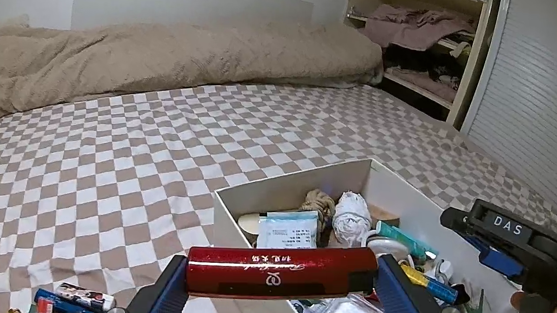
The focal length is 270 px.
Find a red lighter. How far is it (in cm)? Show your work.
Position in the image: (247, 273)
Edge pixels: (281, 249), (281, 298)
Size in pixels = 298 - 249 = 49 px
True size ≈ 2.0 cm
Distance = focal length * true size / size in pixels = 270 * 2.0 / 49 = 11.0 cm
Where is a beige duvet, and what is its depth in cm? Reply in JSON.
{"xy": [170, 56], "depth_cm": 77.1}
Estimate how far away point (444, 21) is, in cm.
91.1
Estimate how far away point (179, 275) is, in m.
0.094
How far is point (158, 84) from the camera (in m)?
0.772
